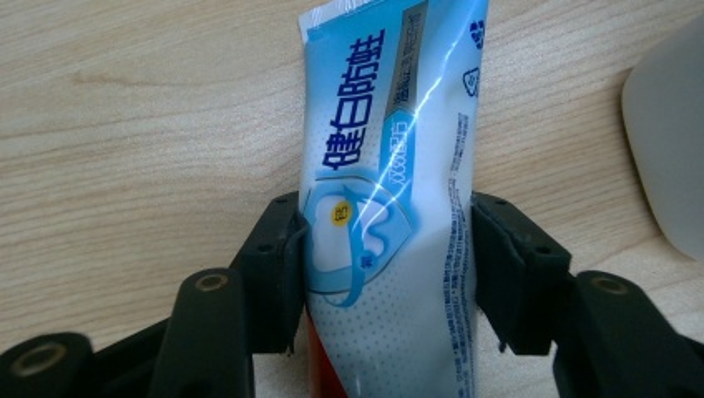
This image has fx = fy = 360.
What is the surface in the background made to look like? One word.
Wood

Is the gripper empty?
No, it isn't.

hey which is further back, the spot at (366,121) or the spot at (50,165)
spot at (50,165)

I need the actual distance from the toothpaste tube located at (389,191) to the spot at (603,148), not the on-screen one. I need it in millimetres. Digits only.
79

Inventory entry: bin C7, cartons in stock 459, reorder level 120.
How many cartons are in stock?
459 cartons

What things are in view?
A blue and white toothpaste tube, black gripper fingers, a whitish object at the right edge and a wood-grain surface.

